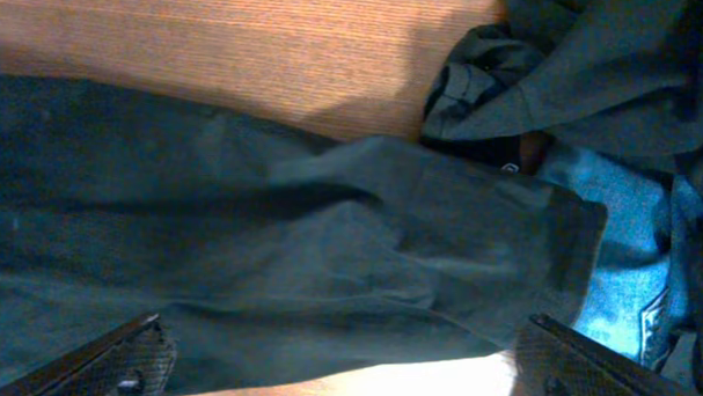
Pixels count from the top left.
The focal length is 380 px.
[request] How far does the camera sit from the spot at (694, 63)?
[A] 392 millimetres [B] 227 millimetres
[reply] B
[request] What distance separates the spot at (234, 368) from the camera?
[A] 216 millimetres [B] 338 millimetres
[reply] B
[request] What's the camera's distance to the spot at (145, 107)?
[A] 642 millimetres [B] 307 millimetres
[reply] B
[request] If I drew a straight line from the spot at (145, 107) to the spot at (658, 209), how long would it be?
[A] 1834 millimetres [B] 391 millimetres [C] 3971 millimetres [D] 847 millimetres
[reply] B
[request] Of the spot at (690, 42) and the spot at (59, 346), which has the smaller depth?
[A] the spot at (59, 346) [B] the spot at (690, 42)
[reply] B
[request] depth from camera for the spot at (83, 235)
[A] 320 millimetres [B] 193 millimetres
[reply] A
